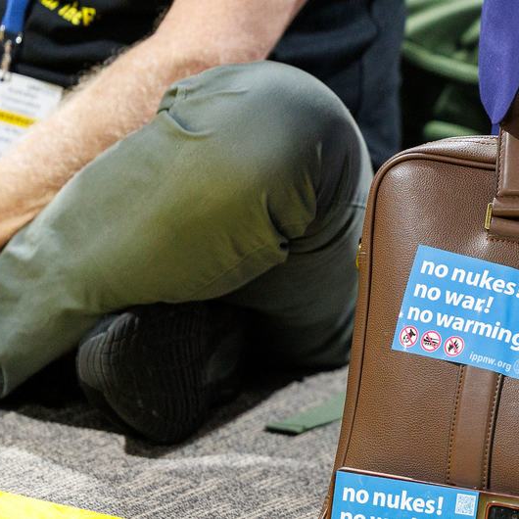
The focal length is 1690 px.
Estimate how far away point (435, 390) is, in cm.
107.6
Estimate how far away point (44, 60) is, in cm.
146.2
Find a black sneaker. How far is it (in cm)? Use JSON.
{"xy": [160, 366], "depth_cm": 130.7}
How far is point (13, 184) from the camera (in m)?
1.34
